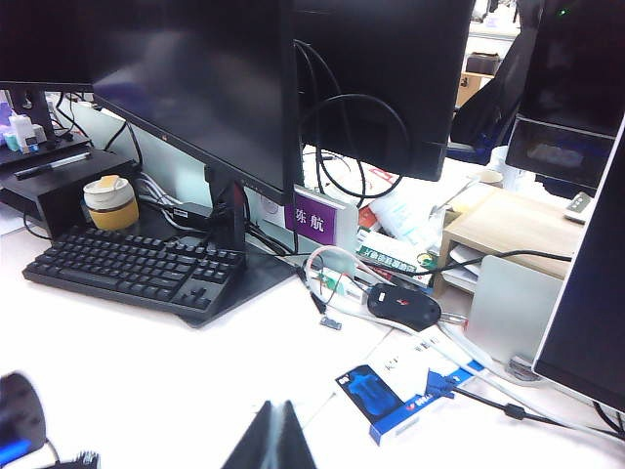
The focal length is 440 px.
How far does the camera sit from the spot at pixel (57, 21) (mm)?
Approximately 777 millimeters.
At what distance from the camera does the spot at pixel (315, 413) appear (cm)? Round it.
It's roughly 56 centimeters from the lens.
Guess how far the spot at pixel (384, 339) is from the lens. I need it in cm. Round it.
About 67 centimeters from the camera.
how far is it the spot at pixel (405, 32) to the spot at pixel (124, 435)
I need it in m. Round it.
Roughly 0.61 meters.
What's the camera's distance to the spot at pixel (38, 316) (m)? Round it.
0.71 meters from the camera.
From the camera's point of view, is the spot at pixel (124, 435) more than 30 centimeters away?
Yes
